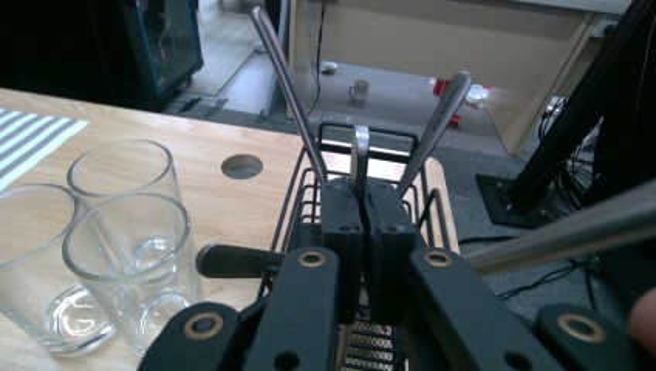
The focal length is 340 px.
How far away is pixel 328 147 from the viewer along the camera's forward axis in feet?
0.747

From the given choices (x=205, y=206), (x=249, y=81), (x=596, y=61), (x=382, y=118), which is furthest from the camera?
(x=249, y=81)

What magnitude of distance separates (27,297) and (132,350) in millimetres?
83

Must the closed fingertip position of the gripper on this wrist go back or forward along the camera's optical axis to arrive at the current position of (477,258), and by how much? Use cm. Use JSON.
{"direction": "back", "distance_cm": 2.6}

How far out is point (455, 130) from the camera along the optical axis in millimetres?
1855

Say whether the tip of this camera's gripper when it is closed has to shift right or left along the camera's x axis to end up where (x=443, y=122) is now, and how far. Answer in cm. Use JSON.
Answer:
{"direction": "right", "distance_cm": 6.2}

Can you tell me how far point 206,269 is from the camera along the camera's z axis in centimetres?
12.1

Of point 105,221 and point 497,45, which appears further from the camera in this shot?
point 497,45

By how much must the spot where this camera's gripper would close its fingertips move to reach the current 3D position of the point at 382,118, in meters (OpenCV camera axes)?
(0.302, -0.378, 1.751)

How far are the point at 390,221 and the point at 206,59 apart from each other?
2.449 m

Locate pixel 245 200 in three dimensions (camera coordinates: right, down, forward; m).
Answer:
(-0.088, 0.016, 0.364)

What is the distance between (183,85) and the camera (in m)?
1.922

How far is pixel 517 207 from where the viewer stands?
1388 mm

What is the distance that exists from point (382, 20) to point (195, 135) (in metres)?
1.198

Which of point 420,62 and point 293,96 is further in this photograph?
point 420,62

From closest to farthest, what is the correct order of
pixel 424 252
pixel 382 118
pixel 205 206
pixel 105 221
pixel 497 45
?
pixel 424 252, pixel 105 221, pixel 205 206, pixel 497 45, pixel 382 118

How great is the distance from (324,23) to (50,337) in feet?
4.774

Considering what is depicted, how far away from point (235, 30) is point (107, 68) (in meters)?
1.641

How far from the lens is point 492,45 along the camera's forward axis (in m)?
1.402

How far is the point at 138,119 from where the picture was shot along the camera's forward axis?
0.462 meters

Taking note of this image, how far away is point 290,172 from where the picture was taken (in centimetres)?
40.5

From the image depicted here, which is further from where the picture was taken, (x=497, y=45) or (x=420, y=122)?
(x=420, y=122)

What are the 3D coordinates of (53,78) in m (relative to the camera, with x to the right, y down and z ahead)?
(-1.085, -0.426, 1.324)

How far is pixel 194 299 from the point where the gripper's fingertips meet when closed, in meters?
0.155

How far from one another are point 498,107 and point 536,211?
0.779 m

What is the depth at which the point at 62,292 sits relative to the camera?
19.2 centimetres

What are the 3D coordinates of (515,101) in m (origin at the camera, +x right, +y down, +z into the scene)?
(0.986, -0.439, 1.742)
